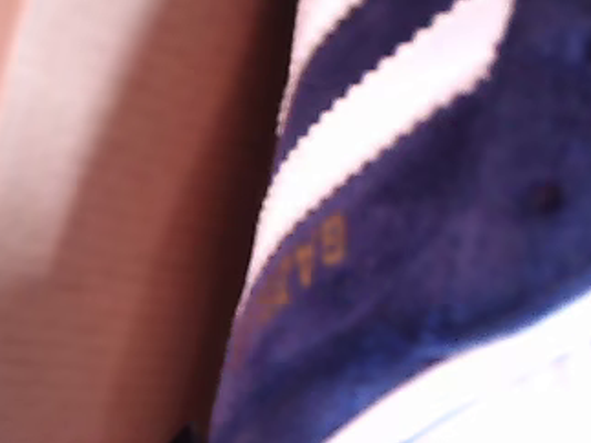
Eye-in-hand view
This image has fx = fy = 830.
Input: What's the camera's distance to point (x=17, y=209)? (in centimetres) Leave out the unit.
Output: 12.3
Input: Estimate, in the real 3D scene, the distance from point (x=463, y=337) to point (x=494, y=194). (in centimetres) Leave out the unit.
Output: 1.5
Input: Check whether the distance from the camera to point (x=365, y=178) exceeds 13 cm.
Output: no
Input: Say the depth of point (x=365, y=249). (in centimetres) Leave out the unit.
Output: 8.4
